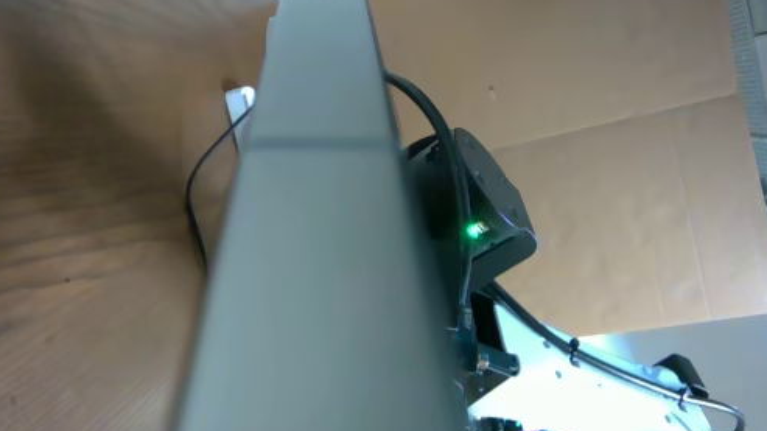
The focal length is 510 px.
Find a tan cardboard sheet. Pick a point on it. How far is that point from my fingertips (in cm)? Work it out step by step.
Where the fingertips would meet: at (330, 338), depth ≈ 9.5 cm
Tan cardboard sheet: at (640, 187), depth ≈ 95.5 cm
Forward = object depth − fingertip depth = 95.5 − 9.5 = 86.0 cm
Right of the fingertips ≈ 57.9 cm
Down from the fingertips ≈ 1.9 cm
Distance = √(forward² + right² + down²) = √(86.0² + 57.9² + 1.9²) = 103.7 cm
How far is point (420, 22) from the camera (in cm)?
100.8
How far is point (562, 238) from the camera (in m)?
0.99
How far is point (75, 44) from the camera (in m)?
0.40
